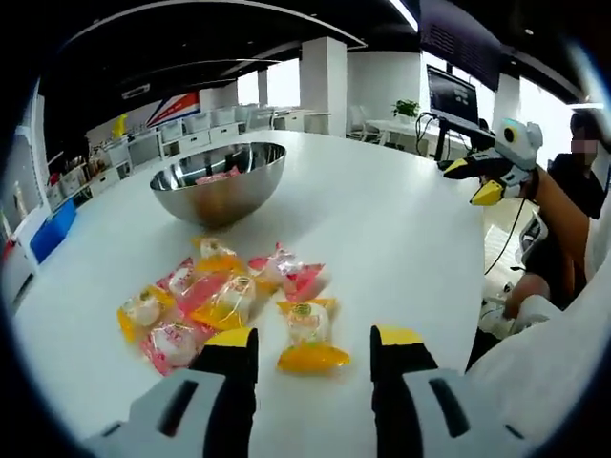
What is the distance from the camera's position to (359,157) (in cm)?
54.2

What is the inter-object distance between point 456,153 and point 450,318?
2431 millimetres

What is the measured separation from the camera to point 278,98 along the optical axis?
14.383 ft

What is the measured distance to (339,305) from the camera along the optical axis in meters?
0.167

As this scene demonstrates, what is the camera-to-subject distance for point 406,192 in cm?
35.8

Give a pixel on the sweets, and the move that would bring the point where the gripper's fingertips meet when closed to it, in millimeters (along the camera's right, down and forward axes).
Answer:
(221, 301), offset (-71, 4, 17)

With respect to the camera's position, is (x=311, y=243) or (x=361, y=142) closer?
(x=311, y=243)

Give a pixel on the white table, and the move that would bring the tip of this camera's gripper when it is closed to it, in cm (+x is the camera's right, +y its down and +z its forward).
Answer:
(401, 238), offset (11.6, -4.3, 11.8)

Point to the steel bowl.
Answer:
[219,178]

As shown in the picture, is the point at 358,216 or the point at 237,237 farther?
the point at 358,216

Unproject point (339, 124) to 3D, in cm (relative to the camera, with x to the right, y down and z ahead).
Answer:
(57.7, -236.1, 393.7)

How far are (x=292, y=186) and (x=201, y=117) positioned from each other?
89.44 inches

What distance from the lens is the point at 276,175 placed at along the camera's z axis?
23.4 centimetres

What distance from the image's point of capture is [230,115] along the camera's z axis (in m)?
2.087

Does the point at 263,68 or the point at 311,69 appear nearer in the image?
the point at 311,69

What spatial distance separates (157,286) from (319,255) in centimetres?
18.1

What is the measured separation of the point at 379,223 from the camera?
0.883 ft

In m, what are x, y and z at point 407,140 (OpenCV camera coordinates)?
(1.222, -1.189, 2.215)

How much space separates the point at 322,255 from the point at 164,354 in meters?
0.184

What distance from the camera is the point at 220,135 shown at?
2052mm
